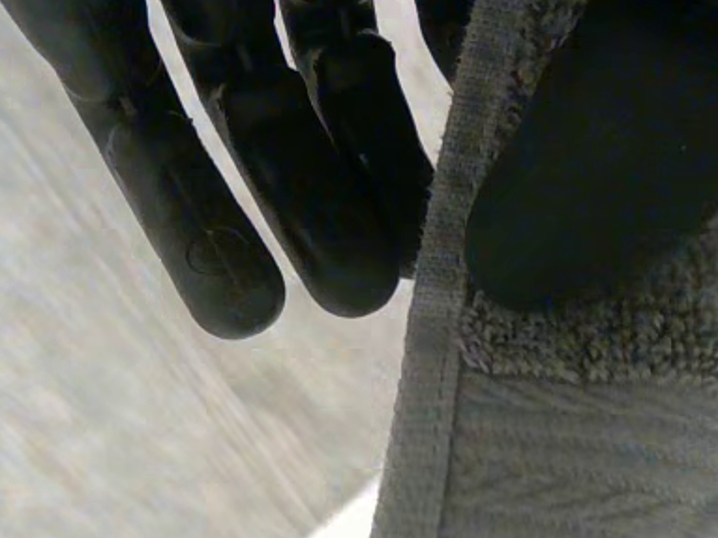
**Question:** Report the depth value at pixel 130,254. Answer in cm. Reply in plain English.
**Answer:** Somewhere near 53.4 centimeters.

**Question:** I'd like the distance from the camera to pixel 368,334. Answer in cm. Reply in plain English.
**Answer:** I'd say 58.1 centimeters.

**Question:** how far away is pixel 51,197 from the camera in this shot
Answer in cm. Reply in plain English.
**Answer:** I'd say 52.7 centimeters.

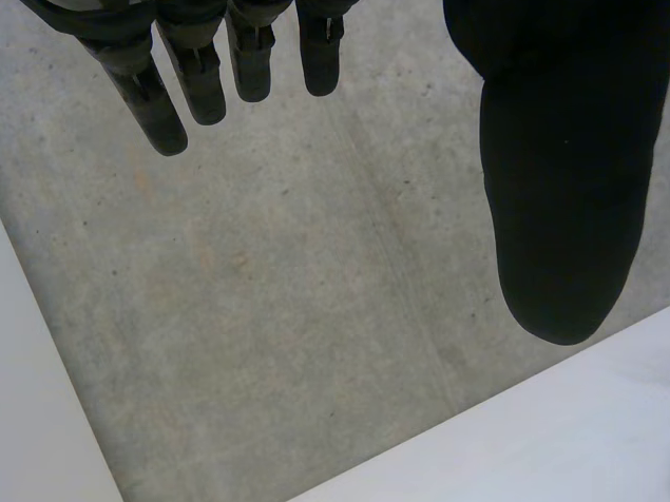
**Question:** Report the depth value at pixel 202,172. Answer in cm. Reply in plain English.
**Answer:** Somewhere near 69.8 centimeters.

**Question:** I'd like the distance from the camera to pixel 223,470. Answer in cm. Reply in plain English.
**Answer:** I'd say 68.7 centimeters.

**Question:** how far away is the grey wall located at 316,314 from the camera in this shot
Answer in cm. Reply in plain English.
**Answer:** I'd say 71.8 centimeters.

